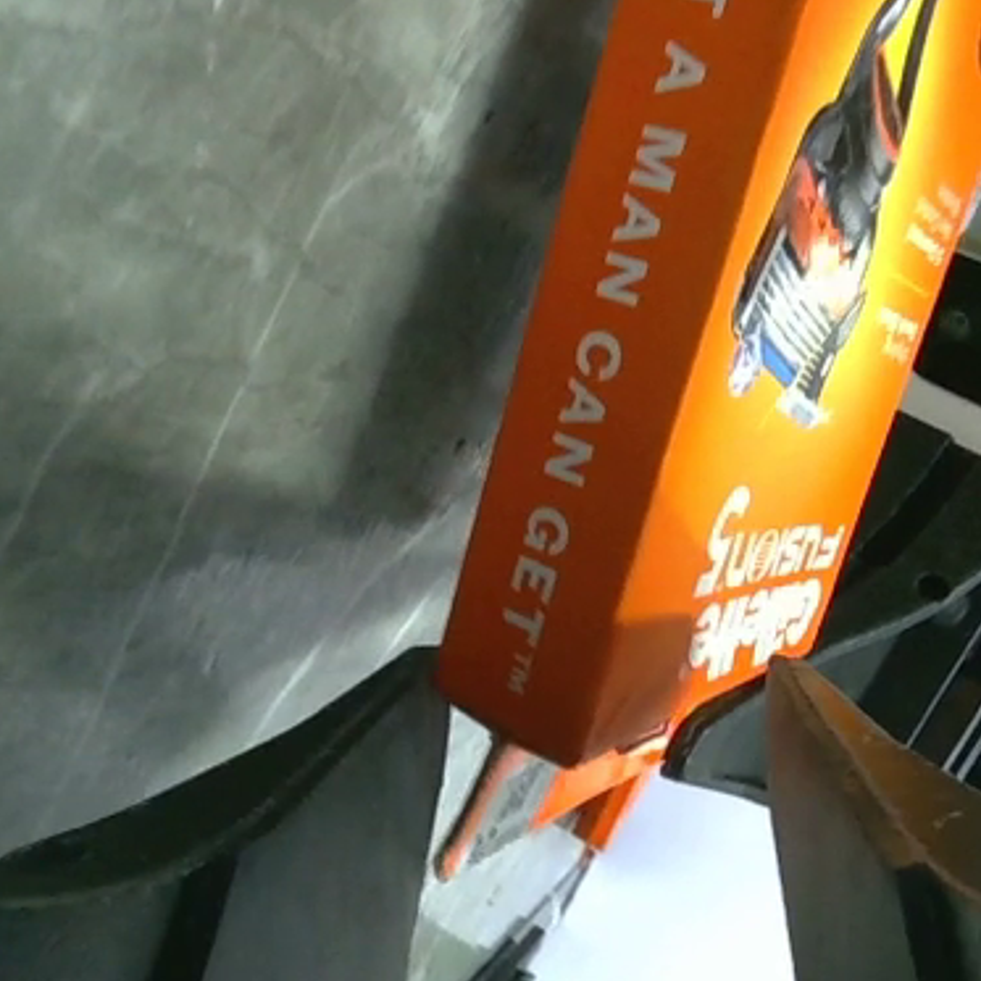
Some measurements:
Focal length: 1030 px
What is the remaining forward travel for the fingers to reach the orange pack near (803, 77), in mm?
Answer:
32
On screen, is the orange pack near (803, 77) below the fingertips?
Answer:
no
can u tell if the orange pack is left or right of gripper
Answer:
right
